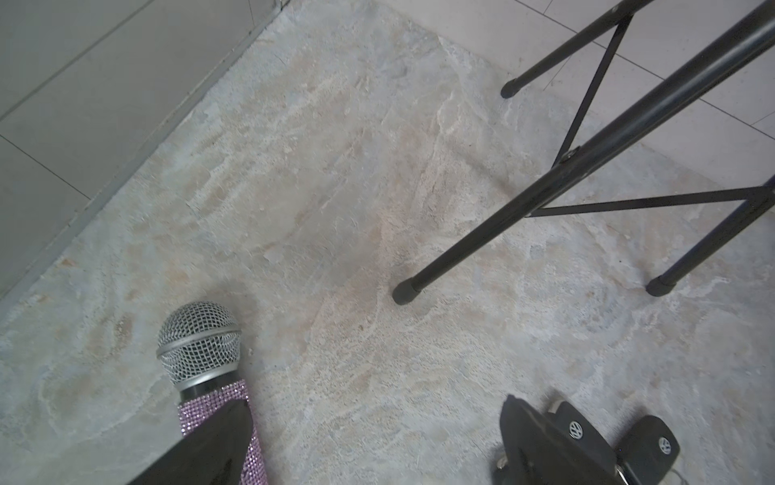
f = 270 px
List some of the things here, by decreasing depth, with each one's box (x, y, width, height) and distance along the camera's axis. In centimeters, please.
black Volkswagen car key: [616, 415, 64, 70]; 23.3 cm
pink rhinestone microphone: [157, 302, 111, 183]; 17.0 cm

